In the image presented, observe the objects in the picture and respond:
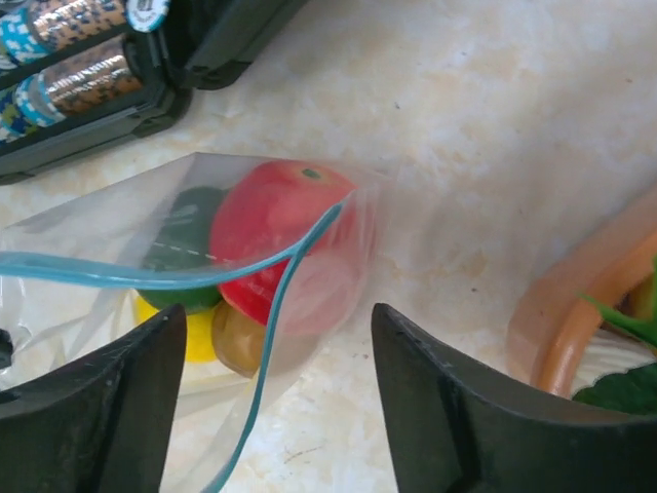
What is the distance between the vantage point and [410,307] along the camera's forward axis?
321mm

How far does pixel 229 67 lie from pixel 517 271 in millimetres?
234

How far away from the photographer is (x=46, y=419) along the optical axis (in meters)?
0.058

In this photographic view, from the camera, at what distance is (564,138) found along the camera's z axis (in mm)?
307

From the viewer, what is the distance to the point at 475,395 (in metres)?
0.077

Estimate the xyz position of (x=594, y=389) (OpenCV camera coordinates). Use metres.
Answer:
(0.085, 0.046, 0.148)

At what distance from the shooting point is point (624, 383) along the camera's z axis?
145 millimetres

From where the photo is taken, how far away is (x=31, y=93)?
12.07 inches

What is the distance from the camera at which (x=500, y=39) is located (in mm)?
315

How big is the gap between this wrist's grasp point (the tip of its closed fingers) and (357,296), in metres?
0.173

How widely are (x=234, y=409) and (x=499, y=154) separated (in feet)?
0.888

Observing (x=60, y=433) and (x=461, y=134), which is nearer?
(x=60, y=433)

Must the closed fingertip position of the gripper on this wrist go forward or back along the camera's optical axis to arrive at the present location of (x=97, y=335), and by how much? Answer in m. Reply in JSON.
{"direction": "forward", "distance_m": 0.113}

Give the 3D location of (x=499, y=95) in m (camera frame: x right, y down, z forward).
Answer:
(0.116, -0.104, 0.314)

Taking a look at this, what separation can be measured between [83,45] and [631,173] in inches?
15.22

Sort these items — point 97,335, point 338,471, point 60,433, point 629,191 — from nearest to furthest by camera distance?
point 60,433, point 97,335, point 629,191, point 338,471

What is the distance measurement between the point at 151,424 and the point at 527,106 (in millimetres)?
305

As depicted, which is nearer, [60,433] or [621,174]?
[60,433]

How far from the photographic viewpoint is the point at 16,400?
67 mm

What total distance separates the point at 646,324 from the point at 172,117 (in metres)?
0.314

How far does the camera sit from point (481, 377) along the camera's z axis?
0.294 ft

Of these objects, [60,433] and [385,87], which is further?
[385,87]

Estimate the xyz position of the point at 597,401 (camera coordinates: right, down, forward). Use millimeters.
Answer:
(85, 49, 148)

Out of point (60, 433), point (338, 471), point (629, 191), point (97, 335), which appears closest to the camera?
point (60, 433)

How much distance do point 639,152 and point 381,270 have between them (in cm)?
18.0

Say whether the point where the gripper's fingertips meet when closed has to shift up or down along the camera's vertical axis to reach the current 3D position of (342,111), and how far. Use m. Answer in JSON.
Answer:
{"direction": "up", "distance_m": 0.122}

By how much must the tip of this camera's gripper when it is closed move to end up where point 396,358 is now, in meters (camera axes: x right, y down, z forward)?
(0.034, 0.008, -0.030)
